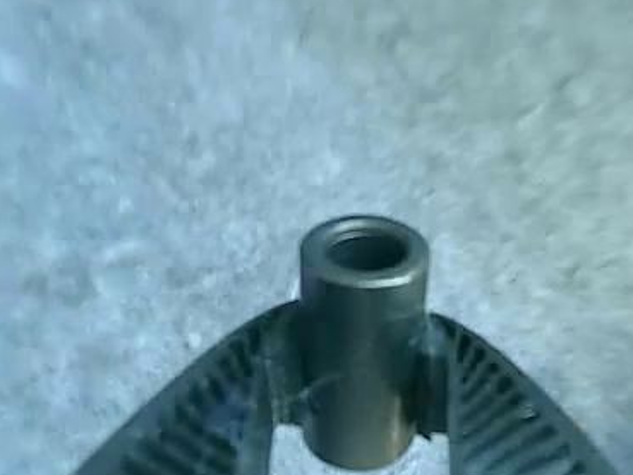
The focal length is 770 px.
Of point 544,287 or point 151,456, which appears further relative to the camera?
point 544,287

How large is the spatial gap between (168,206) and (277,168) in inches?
1.44

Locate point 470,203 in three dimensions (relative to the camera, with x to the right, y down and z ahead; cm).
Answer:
(5.3, -1.2, 26.4)

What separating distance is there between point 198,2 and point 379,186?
0.085 m

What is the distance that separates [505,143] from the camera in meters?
0.264

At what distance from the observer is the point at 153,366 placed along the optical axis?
0.847ft

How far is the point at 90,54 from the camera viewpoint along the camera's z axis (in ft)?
0.826

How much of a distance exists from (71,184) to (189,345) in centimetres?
6.3

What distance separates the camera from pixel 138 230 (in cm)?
25.6

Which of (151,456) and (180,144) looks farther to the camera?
(180,144)

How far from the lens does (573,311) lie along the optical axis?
0.269 m

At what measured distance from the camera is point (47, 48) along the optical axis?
0.251 metres

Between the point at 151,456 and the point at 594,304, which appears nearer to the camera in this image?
the point at 151,456

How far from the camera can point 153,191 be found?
25.5 centimetres

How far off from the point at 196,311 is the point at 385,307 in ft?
0.521

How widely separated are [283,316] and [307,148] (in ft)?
0.468

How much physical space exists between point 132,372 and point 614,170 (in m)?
0.178

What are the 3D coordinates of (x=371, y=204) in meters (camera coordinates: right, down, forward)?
(0.019, -0.011, 0.261)

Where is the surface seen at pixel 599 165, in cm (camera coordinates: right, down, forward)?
(10.1, -2.6, 26.7)

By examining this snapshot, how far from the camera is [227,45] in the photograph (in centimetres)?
25.5

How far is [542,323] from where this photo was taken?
0.879 feet
